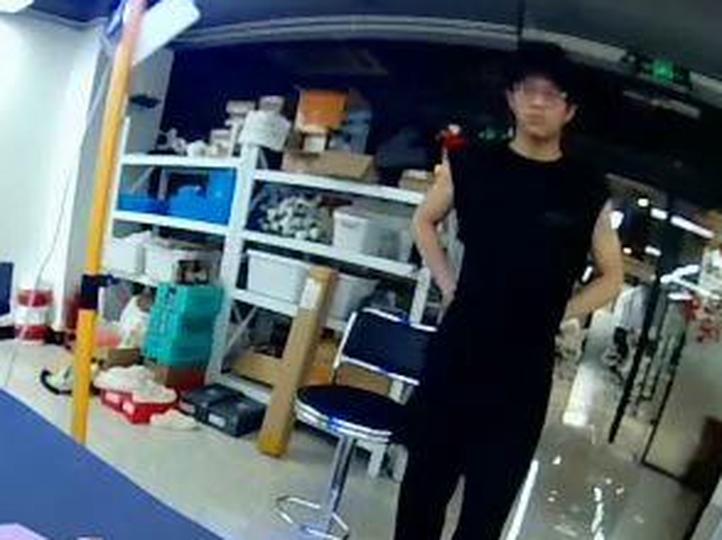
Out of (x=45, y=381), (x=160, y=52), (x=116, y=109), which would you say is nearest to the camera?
(x=116, y=109)

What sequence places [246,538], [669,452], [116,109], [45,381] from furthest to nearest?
[669,452] > [45,381] > [246,538] > [116,109]

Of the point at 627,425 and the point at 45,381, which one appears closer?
the point at 45,381

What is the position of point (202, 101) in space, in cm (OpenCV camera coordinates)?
(-114.6, -137.6, 380.0)

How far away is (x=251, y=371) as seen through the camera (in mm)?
2976

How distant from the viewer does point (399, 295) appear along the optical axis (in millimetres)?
2792

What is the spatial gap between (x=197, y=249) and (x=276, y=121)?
930 mm

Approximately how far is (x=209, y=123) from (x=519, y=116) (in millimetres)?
3122

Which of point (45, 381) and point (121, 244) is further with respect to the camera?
point (121, 244)

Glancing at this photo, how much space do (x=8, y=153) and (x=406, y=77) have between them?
9.531 feet

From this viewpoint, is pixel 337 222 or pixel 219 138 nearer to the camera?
pixel 337 222

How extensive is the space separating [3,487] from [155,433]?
200.5 centimetres

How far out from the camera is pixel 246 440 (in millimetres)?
2472

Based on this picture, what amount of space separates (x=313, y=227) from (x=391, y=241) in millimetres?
442

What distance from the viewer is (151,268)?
3.09 m

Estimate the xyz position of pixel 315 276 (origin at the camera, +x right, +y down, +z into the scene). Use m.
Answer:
(-0.224, 0.032, 2.567)

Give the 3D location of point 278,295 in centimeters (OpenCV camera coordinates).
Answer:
(-45.7, 14.4, 285.2)

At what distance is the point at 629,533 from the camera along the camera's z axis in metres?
2.53

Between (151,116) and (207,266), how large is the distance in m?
1.50

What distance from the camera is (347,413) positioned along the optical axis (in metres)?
1.39

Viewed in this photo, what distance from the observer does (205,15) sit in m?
3.34

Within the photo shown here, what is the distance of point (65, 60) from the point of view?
317.3 cm

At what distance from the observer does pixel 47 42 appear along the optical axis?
3.01m
